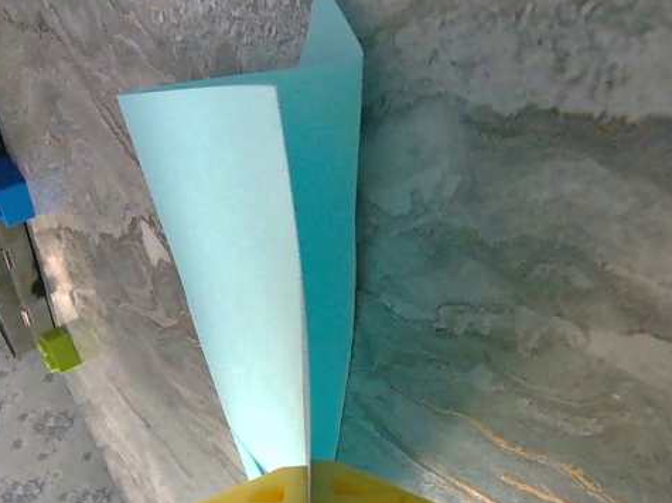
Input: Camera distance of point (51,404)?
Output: It's about 0.655 meters away.
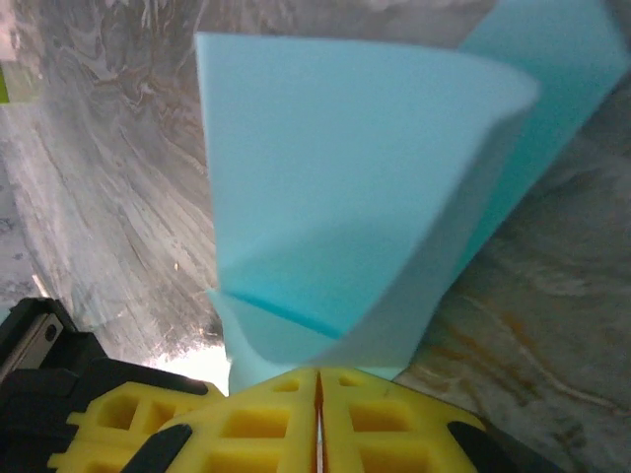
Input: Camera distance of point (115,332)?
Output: It's about 0.274 meters away.
